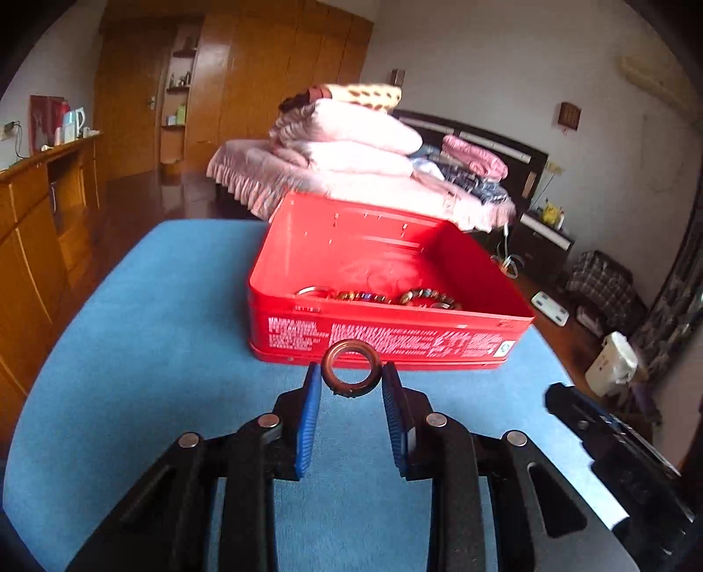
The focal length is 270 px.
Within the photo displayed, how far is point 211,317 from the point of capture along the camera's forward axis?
22.5 cm

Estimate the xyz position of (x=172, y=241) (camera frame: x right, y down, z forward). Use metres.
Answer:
(-0.250, -0.082, 0.312)

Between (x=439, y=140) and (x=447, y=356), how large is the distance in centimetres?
293.8

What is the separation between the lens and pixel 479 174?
1.44 metres

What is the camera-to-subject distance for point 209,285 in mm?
258

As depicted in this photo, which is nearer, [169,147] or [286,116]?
[286,116]

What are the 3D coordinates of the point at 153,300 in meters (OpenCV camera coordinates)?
(-0.202, 0.001, 0.222)

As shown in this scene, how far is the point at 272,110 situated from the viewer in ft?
8.59

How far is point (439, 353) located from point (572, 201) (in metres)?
2.45

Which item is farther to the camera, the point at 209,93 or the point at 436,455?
the point at 209,93

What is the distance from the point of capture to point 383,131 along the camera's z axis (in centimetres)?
105.5

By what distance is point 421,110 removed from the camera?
96.40 inches

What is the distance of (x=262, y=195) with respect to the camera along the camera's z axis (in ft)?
3.72

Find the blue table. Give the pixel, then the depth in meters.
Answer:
[144,317], 0.202 meters

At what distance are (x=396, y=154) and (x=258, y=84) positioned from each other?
246.2 centimetres

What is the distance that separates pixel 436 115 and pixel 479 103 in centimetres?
54.8

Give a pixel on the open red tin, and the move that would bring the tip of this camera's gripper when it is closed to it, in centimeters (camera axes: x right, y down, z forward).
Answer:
[387, 339], offset (2.7, -0.6, 6.6)

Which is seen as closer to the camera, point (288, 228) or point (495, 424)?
point (495, 424)

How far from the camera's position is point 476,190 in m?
1.50

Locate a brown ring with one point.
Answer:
[350,369]
